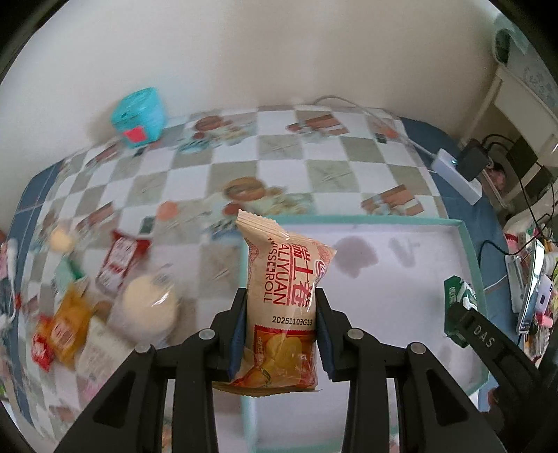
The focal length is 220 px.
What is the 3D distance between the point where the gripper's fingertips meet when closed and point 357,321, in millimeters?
113

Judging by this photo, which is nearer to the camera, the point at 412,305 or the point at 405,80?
the point at 412,305

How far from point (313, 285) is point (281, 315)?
21 millimetres

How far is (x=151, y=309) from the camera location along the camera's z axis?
162 millimetres

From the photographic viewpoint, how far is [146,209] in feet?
0.815

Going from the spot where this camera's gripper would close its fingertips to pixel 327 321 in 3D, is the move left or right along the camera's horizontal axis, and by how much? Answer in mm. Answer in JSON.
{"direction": "right", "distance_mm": 21}

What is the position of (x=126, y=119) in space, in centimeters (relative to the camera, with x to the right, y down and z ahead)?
(-24.5, -19.4, 24.1)

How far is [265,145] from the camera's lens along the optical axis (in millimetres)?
300

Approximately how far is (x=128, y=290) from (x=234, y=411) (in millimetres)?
156

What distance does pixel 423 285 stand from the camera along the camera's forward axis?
0.688 feet

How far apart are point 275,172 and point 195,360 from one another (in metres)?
0.253

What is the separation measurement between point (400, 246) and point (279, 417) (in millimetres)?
232

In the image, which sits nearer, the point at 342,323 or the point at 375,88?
the point at 342,323

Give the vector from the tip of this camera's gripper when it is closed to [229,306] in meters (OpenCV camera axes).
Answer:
(-0.048, 0.031, 0.071)

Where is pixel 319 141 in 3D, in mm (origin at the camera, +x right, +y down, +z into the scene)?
(65, -154, 307)

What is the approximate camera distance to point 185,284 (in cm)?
21.0

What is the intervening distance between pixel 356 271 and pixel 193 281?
17.3 cm

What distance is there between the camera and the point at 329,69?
0.953ft

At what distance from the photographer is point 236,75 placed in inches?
11.44

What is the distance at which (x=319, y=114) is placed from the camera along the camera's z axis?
32.9 centimetres

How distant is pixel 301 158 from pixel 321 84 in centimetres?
18.2

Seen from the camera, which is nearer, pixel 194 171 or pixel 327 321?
pixel 327 321

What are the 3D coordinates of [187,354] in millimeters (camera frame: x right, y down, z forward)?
(-32, 40, 63)

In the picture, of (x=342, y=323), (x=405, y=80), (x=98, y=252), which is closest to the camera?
(x=342, y=323)

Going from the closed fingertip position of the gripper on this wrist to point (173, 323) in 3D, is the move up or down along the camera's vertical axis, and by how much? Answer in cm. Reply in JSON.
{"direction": "down", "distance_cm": 4.7}

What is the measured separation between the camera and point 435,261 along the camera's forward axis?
22.2 centimetres

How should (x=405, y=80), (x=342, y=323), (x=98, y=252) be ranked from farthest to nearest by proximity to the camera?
1. (x=405, y=80)
2. (x=98, y=252)
3. (x=342, y=323)
